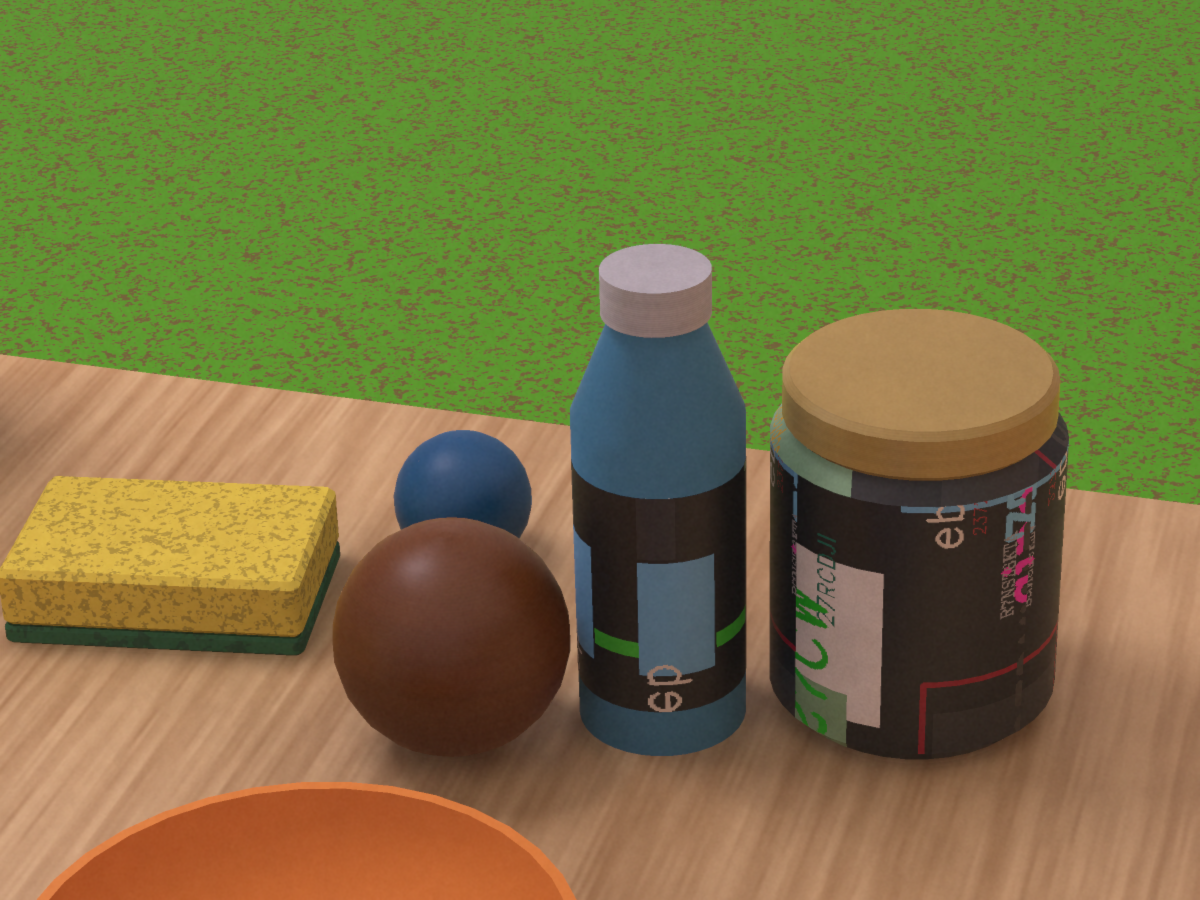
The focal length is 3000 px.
I'm checking: the bottle @ [659, 513] further than 200 cm from the camera? Answer: nope
Distance of the sponge @ [171, 565] from the lens in centimetres? Answer: 89.3 cm
Tell me the distance between the ball @ [464, 482] and the bottle @ [659, 513]. Give it in centimetres. Answer: 11.9 cm
Does the spot at [371, 75] or the jar @ [916, 532] sit farther from the camera? Answer: the spot at [371, 75]
From the camera, how far is the ball @ [464, 482] in centimetres? Answer: 91.0 cm
Given 740 cm, is the spot at [721, 15] nearer the camera than that? Answer: yep
how far apart the sponge @ [171, 565] and the jar @ [916, 532]
Give it in centimetres. Answer: 23.2 cm
Say how far the spot at [721, 15] is from the spot at [205, 369]. Give it in centimetres. Answer: 92.6 cm
